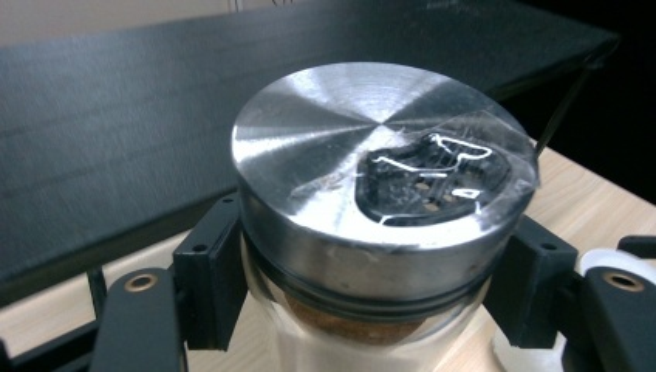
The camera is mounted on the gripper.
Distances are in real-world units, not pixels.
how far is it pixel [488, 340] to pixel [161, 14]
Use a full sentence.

As the crow flies, pixel [488, 340] to pixel [161, 14] is 146.7 cm.

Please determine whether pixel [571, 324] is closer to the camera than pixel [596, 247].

Yes.

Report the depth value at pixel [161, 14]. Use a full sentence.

Pixel [161, 14] is at a depth of 126.6 cm.

